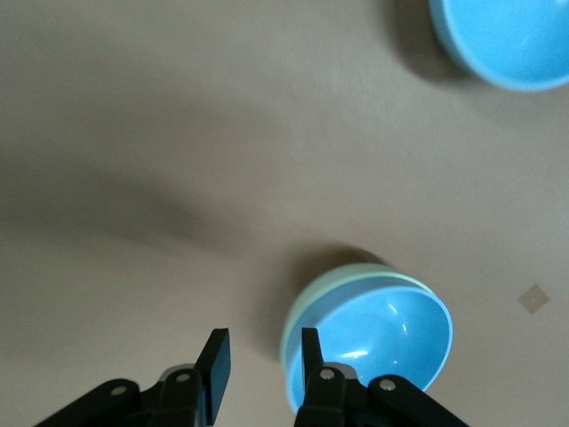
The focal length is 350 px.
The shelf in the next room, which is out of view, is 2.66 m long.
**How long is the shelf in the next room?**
The shelf in the next room is 2.66 m long.

**Tell me how far it is between the blue bowl at pixel x=377, y=342 and the green bowl at pixel x=307, y=307.**
102 millimeters

**Would you say the green bowl at pixel x=307, y=307 is behind the blue bowl at pixel x=377, y=342, depth-wise, from the camera's view?**
no

**what is distance of pixel x=355, y=391 to the camera**
114 millimeters

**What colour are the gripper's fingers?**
The gripper's fingers are black.

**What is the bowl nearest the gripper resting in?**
It is resting inside another bowl.

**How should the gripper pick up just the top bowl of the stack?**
Pinch only the rim of the inner bowl and lift it gently straight out, so the outer bowl stays behind.

